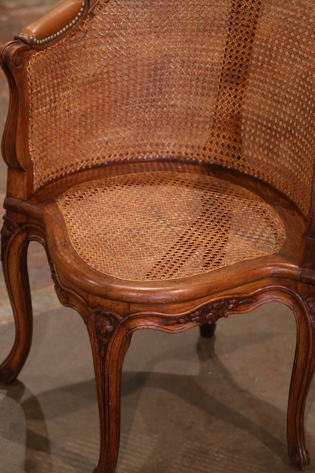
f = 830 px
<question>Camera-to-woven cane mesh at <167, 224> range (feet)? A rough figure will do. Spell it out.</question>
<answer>Six feet</answer>
